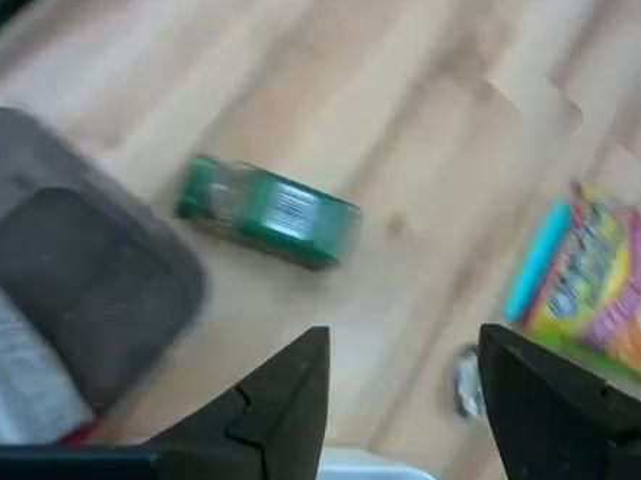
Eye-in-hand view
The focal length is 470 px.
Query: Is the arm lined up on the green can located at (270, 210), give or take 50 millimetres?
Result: no
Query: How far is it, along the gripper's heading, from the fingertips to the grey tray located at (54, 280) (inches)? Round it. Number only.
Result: 6
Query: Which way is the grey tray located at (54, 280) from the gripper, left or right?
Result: left
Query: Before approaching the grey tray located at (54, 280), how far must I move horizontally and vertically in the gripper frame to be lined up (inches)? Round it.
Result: 8 left / 2 down
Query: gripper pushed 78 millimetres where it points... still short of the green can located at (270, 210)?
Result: yes
